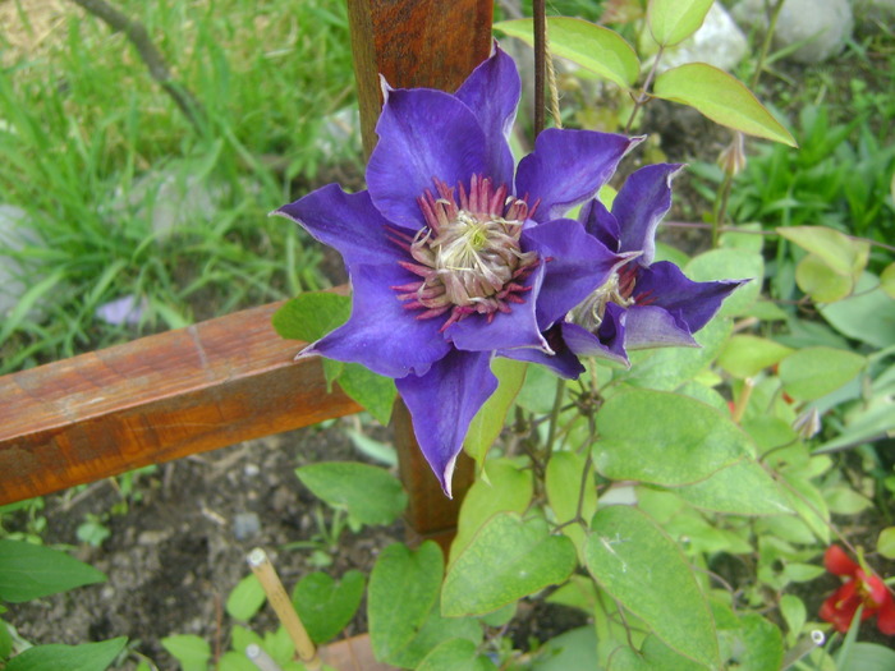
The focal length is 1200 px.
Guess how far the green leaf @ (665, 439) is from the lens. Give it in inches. 17.0 in
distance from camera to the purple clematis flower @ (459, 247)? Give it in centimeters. 35.9 cm
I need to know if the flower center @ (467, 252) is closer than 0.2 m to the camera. No
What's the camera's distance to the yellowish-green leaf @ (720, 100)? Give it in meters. 0.395 m
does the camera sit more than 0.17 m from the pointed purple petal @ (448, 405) Yes
